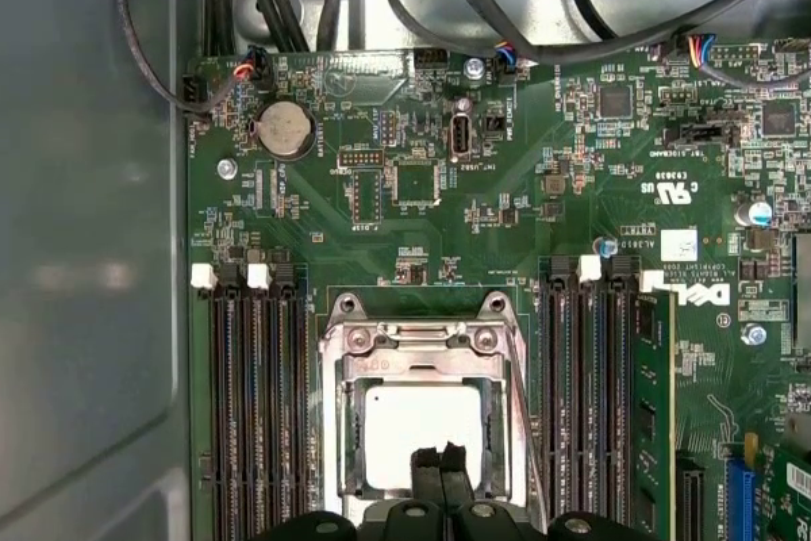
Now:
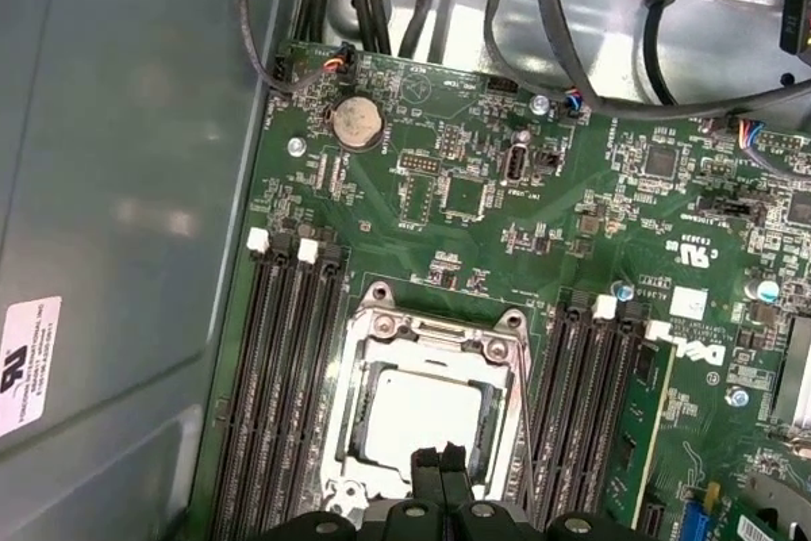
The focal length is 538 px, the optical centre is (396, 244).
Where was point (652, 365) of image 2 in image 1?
[653, 320]
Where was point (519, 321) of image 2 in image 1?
[503, 303]
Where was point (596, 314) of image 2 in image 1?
[582, 277]
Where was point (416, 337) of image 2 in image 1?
[396, 344]
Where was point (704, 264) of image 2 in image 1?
[686, 200]
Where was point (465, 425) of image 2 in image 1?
[469, 427]
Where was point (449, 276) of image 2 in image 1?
[418, 271]
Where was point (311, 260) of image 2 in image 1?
[264, 285]
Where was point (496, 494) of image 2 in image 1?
[520, 495]
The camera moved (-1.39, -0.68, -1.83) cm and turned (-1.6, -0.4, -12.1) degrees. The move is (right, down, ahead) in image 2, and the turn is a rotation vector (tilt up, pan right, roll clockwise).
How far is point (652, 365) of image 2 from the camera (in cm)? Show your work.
Same point in image 1: (653, 320)
Lens distortion: small
With the camera's turn undone = (653, 320) rotated by (1.6, 0.4, 12.1) degrees = (636, 357)
Parallax in x = 636 - 652 = -16 px
Pixels from centre = 636 - 396 = 240 px
Depth = (focal length · move right - pixels from centre · move ahead) / parallax = (538 · (-1.39) - 240 · (-1.83)) / (-16) = (-747.82 - (-439.2)) / (-16) = -308.62 / (-16) = 19.3 cm
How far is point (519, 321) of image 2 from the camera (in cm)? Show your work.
Same point in image 1: (503, 303)
Lens distortion: small
With the camera's turn undone = (503, 303) rotated by (1.6, 0.4, 12.1) degrees = (493, 309)
Parallax in x = 493 - 519 = -26 px
Pixels from centre = 493 - 396 = 97 px
Depth = (focal length · move right - pixels from centre · move ahead) / parallax = (538 · (-1.39) - 97 · (-1.83)) / (-26) = (-747.82 - (-177.51)) / (-26) = -570.31 / (-26) = 21.9 cm
